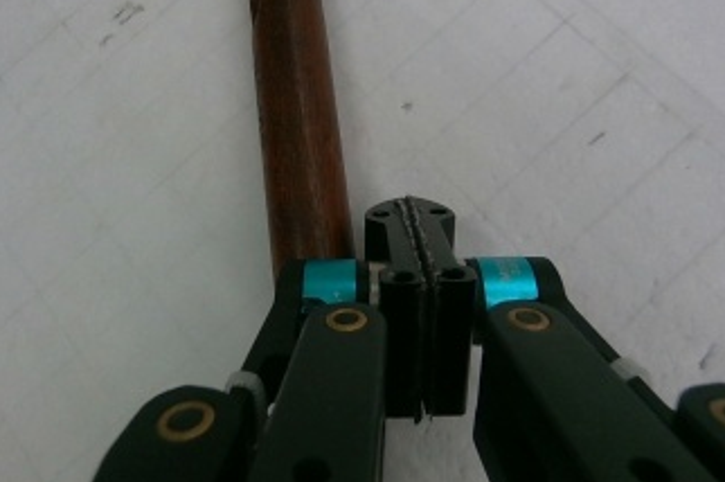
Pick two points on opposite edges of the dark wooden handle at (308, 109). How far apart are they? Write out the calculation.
Actual span ≈ 1.4 cm
Edge pixels: (261, 113), (335, 107)
Span in the image = √((335 - 261)² + (113 - 107)²) = 74 px
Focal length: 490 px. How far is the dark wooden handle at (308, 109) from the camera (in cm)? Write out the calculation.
Depth = focal length × actual span / span in the image = 490 × 1.4 / 74 = 9.3 cm
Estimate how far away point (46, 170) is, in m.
0.124
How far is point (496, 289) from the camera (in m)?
0.079
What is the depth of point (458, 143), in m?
0.108
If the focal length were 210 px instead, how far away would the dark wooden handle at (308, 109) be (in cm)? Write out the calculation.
Depth = focal length × actual span / span in the image = 210 × 1.4 / 74 = 4.0 cm
